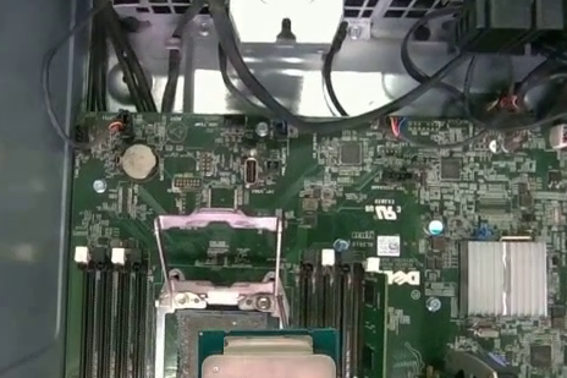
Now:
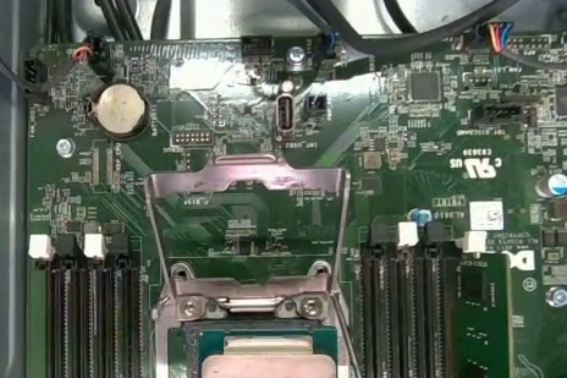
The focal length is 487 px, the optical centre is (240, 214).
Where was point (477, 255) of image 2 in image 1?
[372, 273]
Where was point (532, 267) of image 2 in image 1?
[417, 282]
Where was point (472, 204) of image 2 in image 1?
[379, 238]
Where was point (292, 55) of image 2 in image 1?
[259, 129]
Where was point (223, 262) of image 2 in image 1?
[204, 270]
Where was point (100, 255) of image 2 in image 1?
[122, 262]
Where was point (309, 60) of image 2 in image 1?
[271, 132]
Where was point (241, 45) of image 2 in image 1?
[223, 120]
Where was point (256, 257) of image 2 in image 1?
[227, 267]
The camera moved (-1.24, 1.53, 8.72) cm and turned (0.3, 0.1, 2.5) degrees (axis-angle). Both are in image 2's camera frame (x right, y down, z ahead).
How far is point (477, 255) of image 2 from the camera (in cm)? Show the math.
Match in image 1: (372, 273)
Lens distortion: small
Corrected for the turn = (372, 273) rotated by (-0.3, -0.1, -2.5) degrees = (374, 270)
Shift in x = 374 − 477 = -103 px
Pixels from centre = 374 − 240 = 134 px
Depth = (focal length × move right − pixels from centre × move ahead) / shift = (487 × (-1.24) − 134 × 8.72) / (-103) = (-603.88 − 1168.48) / (-103) = -1772.36 / (-103) = 17.2 cm
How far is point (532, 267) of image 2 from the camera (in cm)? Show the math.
Match in image 1: (417, 282)
Lens distortion: small
Corrected for the turn = (417, 282) rotated by (-0.3, -0.1, -2.5) degrees = (419, 277)
Shift in x = 419 − 532 = -113 px
Pixels from centre = 419 − 240 = 179 px
Depth = (focal length × move right − pixels from centre × move ahead) / shift = (487 × (-1.24) − 179 × 8.72) / (-113) = (-603.88 − 1560.88) / (-113) = -2164.76 / (-113) = 19.2 cm
